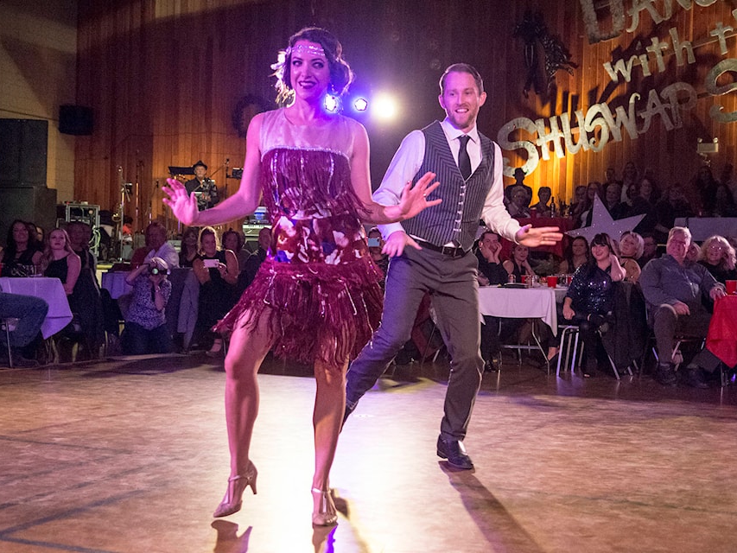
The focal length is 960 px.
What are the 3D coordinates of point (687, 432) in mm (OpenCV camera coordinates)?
(1588, 777, 4769)

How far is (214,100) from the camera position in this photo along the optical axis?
15957 mm

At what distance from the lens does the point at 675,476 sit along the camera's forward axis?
12.2ft

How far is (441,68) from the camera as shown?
1484cm

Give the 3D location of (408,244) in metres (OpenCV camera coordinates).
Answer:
(0.15, -0.12, 3.67)

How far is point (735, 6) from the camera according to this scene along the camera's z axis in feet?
40.6

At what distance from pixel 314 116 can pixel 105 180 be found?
1473cm

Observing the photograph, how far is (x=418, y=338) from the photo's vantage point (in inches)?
311

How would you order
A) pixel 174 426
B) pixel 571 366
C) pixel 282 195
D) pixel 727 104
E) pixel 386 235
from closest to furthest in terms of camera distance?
pixel 282 195 < pixel 386 235 < pixel 174 426 < pixel 571 366 < pixel 727 104

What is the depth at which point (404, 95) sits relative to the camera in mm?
14925

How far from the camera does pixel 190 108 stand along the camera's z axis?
16047 millimetres

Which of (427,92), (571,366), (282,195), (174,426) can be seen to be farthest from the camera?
(427,92)

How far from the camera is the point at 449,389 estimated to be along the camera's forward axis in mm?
3774

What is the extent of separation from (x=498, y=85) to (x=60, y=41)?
7.95m

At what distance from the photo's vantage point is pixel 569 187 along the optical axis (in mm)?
13744

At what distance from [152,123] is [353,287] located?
46.3 ft

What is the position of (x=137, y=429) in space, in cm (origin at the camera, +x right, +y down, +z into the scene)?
(-110, 72, 457)

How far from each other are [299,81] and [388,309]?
1.12m

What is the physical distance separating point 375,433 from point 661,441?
134 cm

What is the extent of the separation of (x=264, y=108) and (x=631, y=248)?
29.3ft

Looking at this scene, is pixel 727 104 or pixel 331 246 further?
pixel 727 104

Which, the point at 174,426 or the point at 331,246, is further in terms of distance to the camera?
the point at 174,426
